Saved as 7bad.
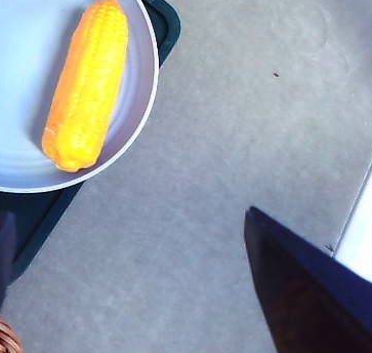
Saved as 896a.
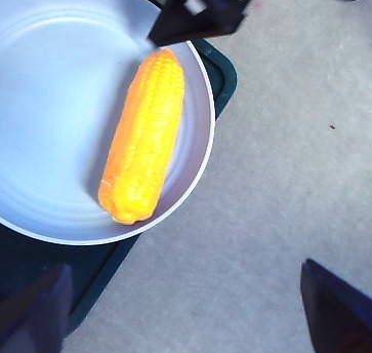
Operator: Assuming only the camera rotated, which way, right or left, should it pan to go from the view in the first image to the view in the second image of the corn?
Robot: Left.
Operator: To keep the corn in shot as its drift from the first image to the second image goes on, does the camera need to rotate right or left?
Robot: Right.
